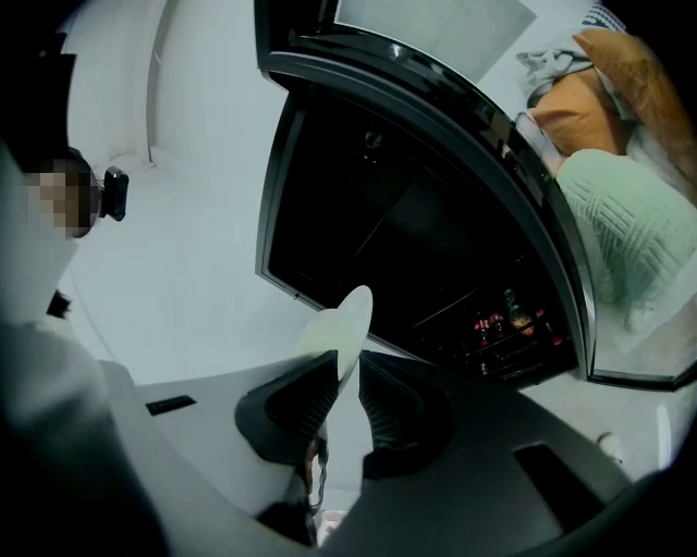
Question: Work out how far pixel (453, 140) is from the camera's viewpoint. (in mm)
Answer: 73 millimeters

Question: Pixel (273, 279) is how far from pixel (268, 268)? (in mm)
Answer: 30 millimeters

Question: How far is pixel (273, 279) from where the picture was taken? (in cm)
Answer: 32.3 centimeters

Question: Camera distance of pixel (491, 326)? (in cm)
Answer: 43.1 centimeters

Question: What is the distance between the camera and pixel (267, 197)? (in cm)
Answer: 19.4 centimeters

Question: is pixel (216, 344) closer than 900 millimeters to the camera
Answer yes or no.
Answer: Yes

